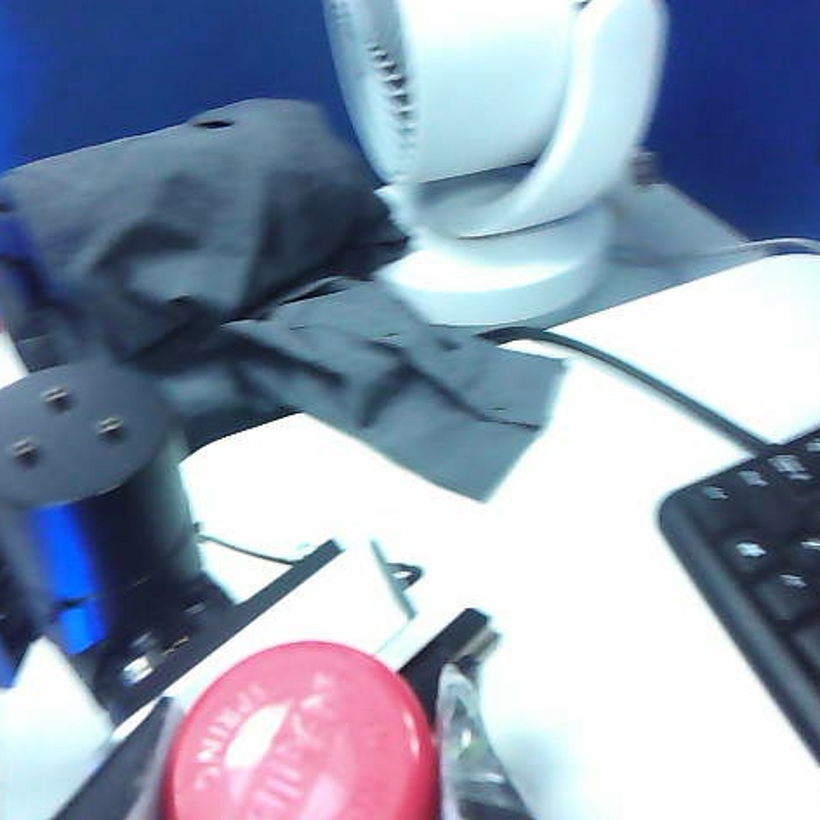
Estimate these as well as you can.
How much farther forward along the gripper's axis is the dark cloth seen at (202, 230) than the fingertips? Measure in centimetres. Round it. 37 centimetres
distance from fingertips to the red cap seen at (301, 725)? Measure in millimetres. 4 millimetres
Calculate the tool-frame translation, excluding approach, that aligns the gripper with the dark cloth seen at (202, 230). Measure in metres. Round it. left 0.10 metres / down 0.07 metres
